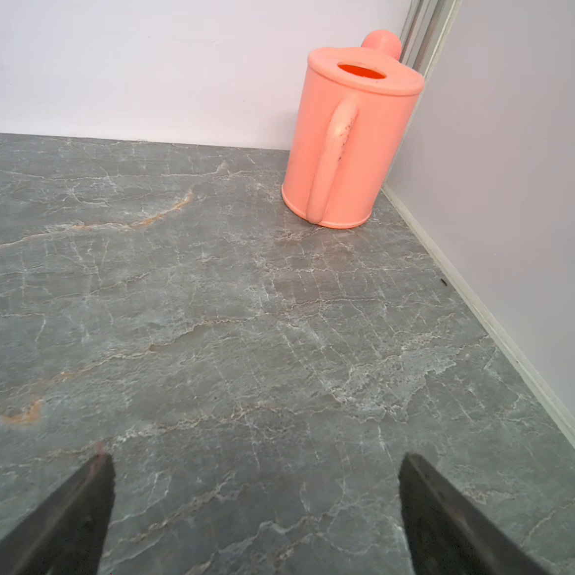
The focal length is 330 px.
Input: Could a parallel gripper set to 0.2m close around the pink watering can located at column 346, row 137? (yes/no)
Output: yes
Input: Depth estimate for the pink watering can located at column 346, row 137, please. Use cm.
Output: 25.0
